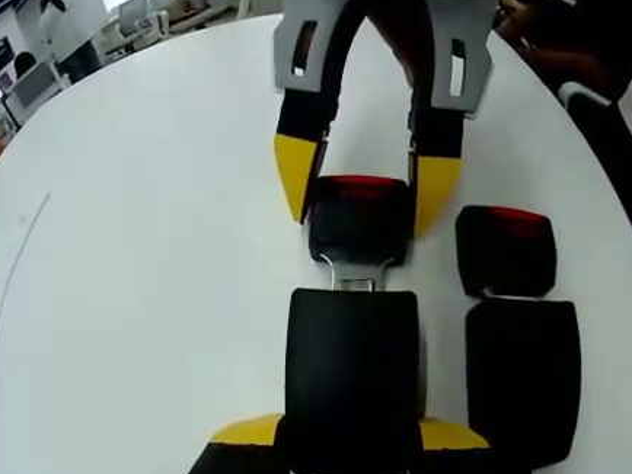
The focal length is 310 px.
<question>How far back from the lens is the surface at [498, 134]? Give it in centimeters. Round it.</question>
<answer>21 centimeters</answer>
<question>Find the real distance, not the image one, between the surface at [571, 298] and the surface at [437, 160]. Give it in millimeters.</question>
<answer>115 millimeters</answer>
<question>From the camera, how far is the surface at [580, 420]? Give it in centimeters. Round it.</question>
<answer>9 centimeters</answer>
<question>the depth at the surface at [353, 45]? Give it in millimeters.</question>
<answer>320 millimeters</answer>
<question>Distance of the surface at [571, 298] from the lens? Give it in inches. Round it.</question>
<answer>5 inches</answer>
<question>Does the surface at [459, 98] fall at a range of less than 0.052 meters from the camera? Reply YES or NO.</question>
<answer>NO</answer>
